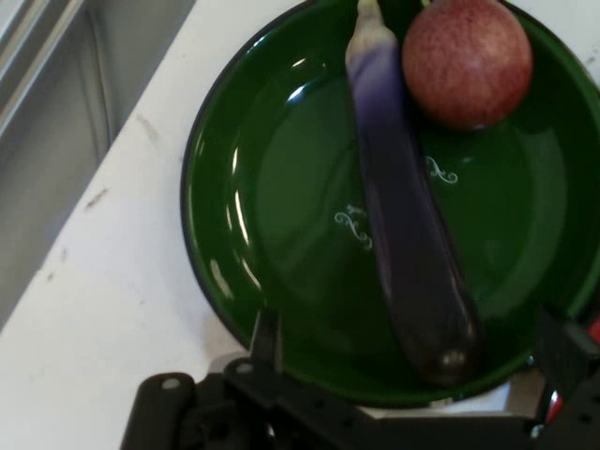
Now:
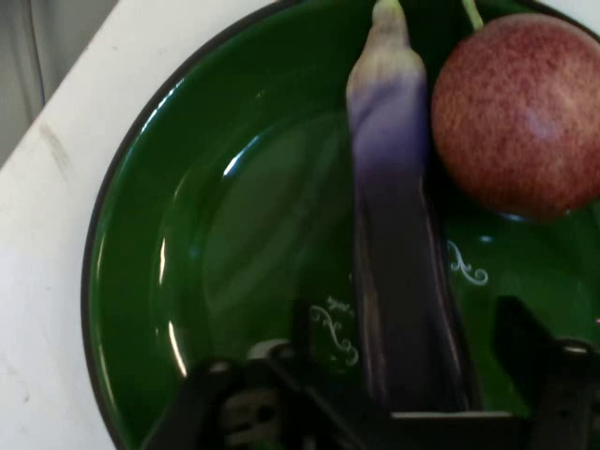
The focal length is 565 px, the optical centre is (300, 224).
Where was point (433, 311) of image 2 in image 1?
[415, 192]
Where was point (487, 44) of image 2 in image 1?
[430, 13]
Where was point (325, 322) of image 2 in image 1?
[347, 222]
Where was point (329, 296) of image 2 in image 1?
[348, 204]
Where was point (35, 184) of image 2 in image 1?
[136, 155]
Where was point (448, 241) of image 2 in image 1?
[426, 156]
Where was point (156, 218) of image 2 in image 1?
[224, 164]
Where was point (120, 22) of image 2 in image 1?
[185, 38]
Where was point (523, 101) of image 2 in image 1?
[453, 44]
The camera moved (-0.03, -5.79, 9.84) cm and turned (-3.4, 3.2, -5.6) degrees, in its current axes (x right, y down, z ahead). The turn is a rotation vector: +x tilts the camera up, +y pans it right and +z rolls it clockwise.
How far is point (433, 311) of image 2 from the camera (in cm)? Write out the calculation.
In image 1: (415, 192)
Lens distortion: small
Without the rotation = (415, 192) rotated by (3.4, -3.2, 5.6) degrees = (387, 169)
Shift in y = 169 - 311 = -142 px
Pixels from centre = 169 - 224 = -55 px
Depth = (focal length · move down - pixels from centre · move ahead) / shift = (565 · (-5.79) - (-55) · 9.84) / (-142) = (-3271.35 - (-541.2)) / (-142) = -2730.15 / (-142) = 19.2 cm
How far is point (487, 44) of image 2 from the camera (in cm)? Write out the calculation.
In image 1: (430, 13)
Lens distortion: small
Without the rotation = (430, 13) rotated by (3.4, -3.2, 5.6) degrees = (422, -11)
Shift in x = 422 - 487 = -65 px
Pixels from centre = 422 - 300 = 122 px
Depth = (focal length · move right - pixels from centre · move ahead) / shift = (565 · (-0.03) - 122 · 9.84) / (-65) = (-16.95 - 1200.48) / (-65) = -1217.43 / (-65) = 18.7 cm
